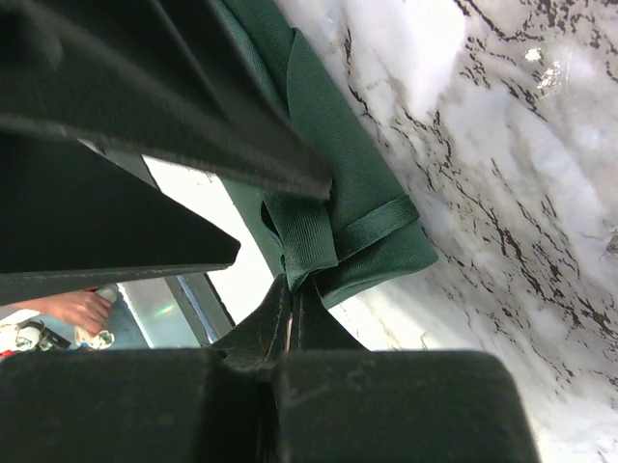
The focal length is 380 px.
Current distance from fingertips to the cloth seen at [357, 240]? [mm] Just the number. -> 44
